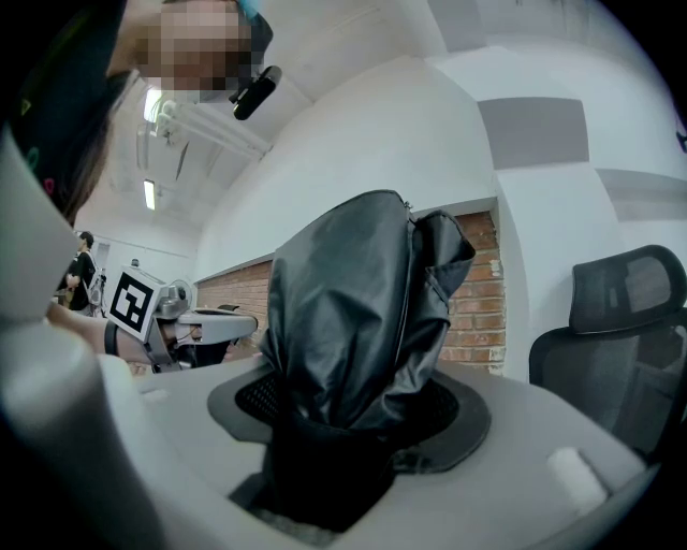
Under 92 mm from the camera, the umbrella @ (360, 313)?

Yes

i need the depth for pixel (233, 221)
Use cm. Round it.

161 cm

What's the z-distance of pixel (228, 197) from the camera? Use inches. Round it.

82 in

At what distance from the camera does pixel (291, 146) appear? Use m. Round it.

1.12 m

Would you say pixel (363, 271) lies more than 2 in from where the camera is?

Yes

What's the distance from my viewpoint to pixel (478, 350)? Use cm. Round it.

44 cm

